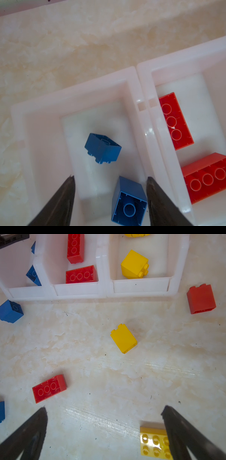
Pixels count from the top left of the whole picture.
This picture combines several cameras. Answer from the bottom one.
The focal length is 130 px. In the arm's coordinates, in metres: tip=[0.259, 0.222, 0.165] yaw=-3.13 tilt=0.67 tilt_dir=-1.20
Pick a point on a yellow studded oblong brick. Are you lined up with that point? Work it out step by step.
Yellow studded oblong brick: at (153, 443)
Where the gripper would land if it went straight down: (125, 382)
Offset right in the picture ≈ 0.043 m
Offset up in the picture ≈ -0.083 m
Picture right, in the arm's axes = (cos(yaw), sin(yaw)) = (cos(-3.13), sin(-3.13)) = (-1.000, -0.012)
Picture up, in the arm's axes = (-sin(yaw), cos(yaw)) = (0.012, -1.000)
Move = offset right * picture right + offset up * picture up = 0.043 * (-1.000, -0.012) + (-0.083) * (0.012, -1.000) = (-0.044, 0.082) m
Target = tip + move = (0.259, 0.222) + (-0.044, 0.082) = (0.215, 0.304) m
Length of the move = sqrt((-0.044)^2 + 0.082^2) = 0.093 m
Lined up (within 0.02 m)? 0.093 >= 0.02, so no
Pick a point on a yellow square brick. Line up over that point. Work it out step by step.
Yellow square brick: at (123, 338)
Where the gripper would land if it went straight down: (125, 382)
Offset right in the picture ≈ 0.003 m
Offset up in the picture ≈ 0.074 m
Picture right, in the arm's axes = (cos(yaw), sin(yaw)) = (cos(-3.13), sin(-3.13)) = (-1.000, -0.012)
Picture up, in the arm's axes = (-sin(yaw), cos(yaw)) = (0.012, -1.000)
Move = offset right * picture right + offset up * picture up = 0.003 * (-1.000, -0.012) + 0.074 * (0.012, -1.000) = (-0.002, -0.074) m
Target = tip + move = (0.259, 0.222) + (-0.002, -0.074) = (0.257, 0.148) m
Length of the move = sqrt((-0.002)^2 + (-0.074)^2) = 0.074 m
Lined up before the move (within 0.02 m)? 0.074 >= 0.02, so no
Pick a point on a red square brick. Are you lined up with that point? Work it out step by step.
Red square brick: at (201, 299)
Where the gripper would land if it went straight down: (125, 382)
Offset right in the picture ≈ 0.131 m
Offset up in the picture ≈ 0.131 m
Picture right, in the arm's axes = (cos(yaw), sin(yaw)) = (cos(-3.13), sin(-3.13)) = (-1.000, -0.012)
Picture up, in the arm's axes = (-sin(yaw), cos(yaw)) = (0.012, -1.000)
Move = offset right * picture right + offset up * picture up = 0.131 * (-1.000, -0.012) + 0.131 * (0.012, -1.000) = (-0.129, -0.133) m
Target = tip + move = (0.259, 0.222) + (-0.129, -0.133) = (0.130, 0.089) m
Length of the move = sqrt((-0.129)^2 + (-0.133)^2) = 0.185 m
Lined up (within 0.02 m)? 0.185 >= 0.02, so no
